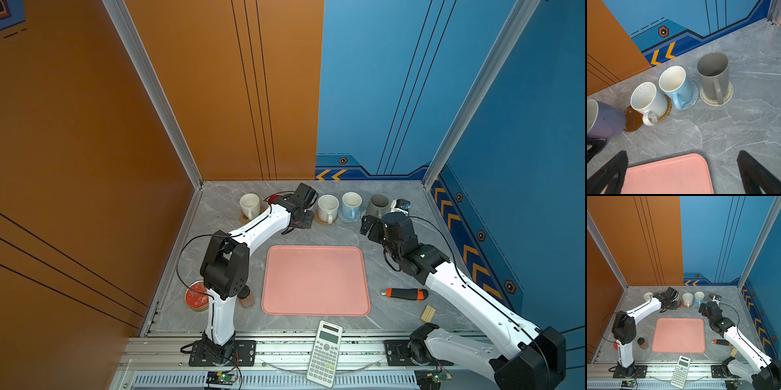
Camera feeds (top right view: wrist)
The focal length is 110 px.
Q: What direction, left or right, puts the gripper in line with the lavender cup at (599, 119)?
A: left
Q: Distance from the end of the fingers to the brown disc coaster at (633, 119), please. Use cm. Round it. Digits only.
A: 37
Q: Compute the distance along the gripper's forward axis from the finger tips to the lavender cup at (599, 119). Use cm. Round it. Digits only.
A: 15
